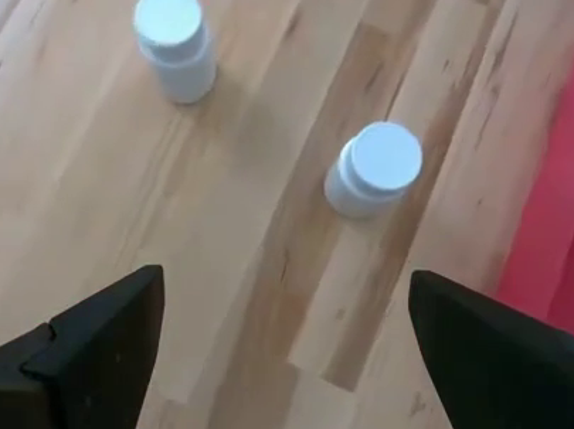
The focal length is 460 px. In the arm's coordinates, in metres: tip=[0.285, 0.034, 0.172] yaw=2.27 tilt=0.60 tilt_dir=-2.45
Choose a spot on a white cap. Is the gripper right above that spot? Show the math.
White cap: at (169, 26)
Spot straight below the gripper: (268, 317)
Offset right in the picture ≈ -0.053 m
Offset up in the picture ≈ 0.145 m
Picture right, in the arm's axes = (cos(yaw), sin(yaw)) = (cos(2.27), sin(2.27)) = (-0.644, 0.765)
Picture up, in the arm's axes = (-sin(yaw), cos(yaw)) = (-0.765, -0.644)
Move = offset right × picture right + offset up × picture up = -0.053 × (-0.644, 0.765) + 0.145 × (-0.765, -0.644) = (-0.077, -0.134) m
Goal = tip + move = (0.285, 0.034) + (-0.077, -0.134) = (0.208, -0.100) m
Distance to move = √((-0.077)² + (-0.134)²) = 0.155 m
Lined up (within 0.02 m)? 0.155 ≥ 0.02, so no
